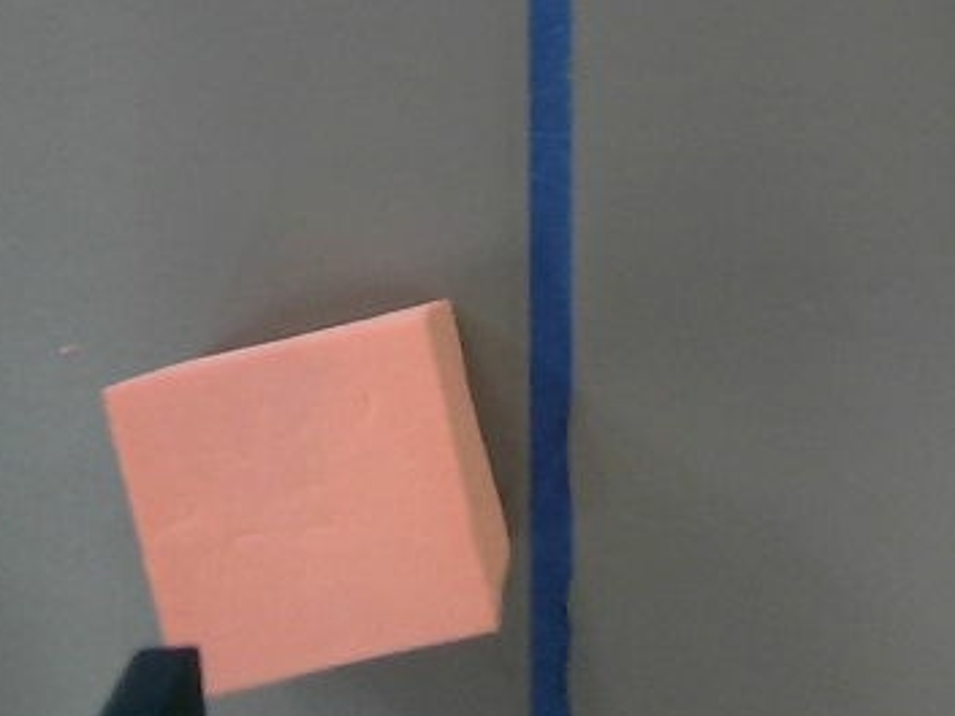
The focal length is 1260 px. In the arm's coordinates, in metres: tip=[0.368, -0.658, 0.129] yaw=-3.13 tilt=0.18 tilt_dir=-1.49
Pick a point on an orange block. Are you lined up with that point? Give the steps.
Orange block: pixel (307, 475)
Spot straight below the gripper: (553, 507)
Offset right in the image ≈ -0.046 m
Offset up in the image ≈ 0.016 m
Image right, in the arm's axes = (cos(yaw), sin(yaw)) = (cos(-3.13), sin(-3.13)) = (-1.000, -0.012)
Image up, in the arm's axes = (-sin(yaw), cos(yaw)) = (0.012, -1.000)
Move = offset right × image right + offset up × image up = -0.046 × (-1.000, -0.012) + 0.016 × (0.012, -1.000) = (0.046, -0.015) m
New position = tip + move = (0.368, -0.658) + (0.046, -0.015) = (0.414, -0.673) m
Distance to move = √(0.046² + (-0.015)²) = 0.048 m
Lined up (within 0.02 m)? 0.048 ≥ 0.02, so no
